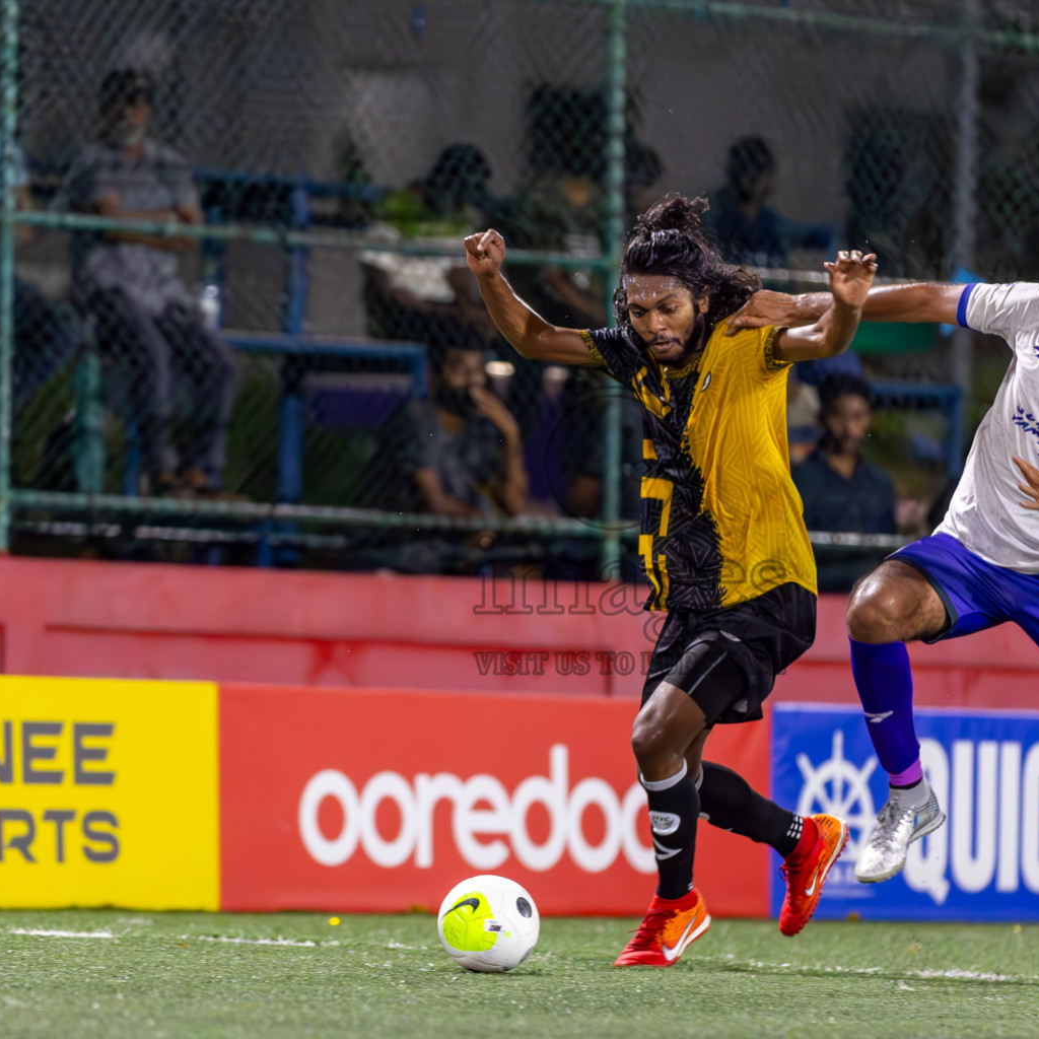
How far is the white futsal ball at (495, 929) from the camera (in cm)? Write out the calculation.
Edges: (437, 923), (539, 923)
Physical span ≈ 29.5 cm
Apparent span = 539 - 437 = 102 px
Focal length ≈ 3840 px
Distance from the camera = focal length · physical span / apparent span = 3840 · 29.5 / 102 = 1110.6 cm
